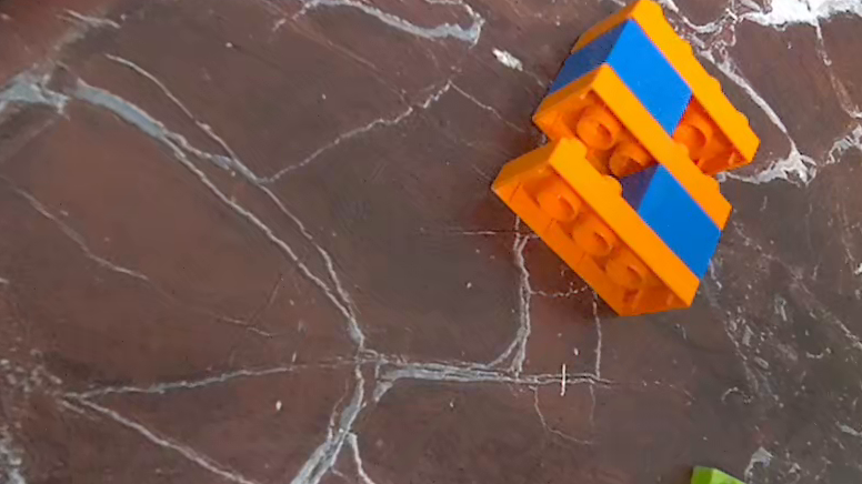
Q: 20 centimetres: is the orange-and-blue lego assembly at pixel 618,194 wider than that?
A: No.
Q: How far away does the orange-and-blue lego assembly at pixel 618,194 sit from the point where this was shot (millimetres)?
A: 219 millimetres.
